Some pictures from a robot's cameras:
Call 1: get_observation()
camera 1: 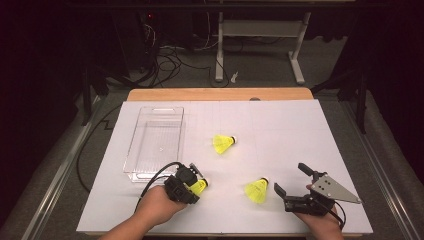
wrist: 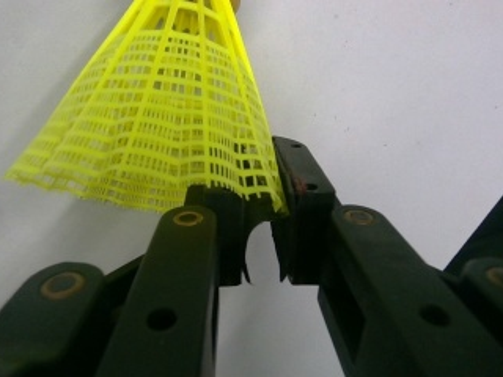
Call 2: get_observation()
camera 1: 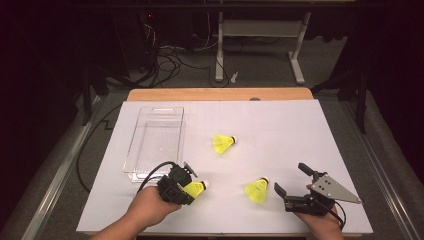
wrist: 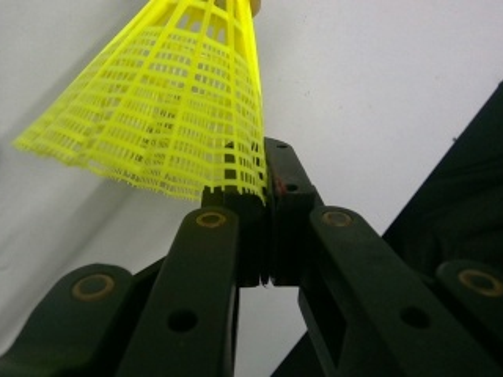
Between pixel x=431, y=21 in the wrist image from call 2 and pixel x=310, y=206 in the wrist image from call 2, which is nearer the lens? Pixel x=310, y=206 in the wrist image from call 2 is in front.
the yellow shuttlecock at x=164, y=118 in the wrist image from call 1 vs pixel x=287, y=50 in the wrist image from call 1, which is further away Pixel x=287, y=50 in the wrist image from call 1 is deeper.
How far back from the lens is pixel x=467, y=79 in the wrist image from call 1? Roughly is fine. 13 cm from the camera.
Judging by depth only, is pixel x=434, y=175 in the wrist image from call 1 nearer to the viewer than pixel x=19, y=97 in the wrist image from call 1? no
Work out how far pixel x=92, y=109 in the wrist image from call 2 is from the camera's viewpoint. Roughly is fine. About 8 cm.
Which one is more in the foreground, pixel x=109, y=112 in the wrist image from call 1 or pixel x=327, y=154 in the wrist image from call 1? Pixel x=109, y=112 in the wrist image from call 1 is closer to the camera.
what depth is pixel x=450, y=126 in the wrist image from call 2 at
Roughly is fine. Estimated at 16 cm.
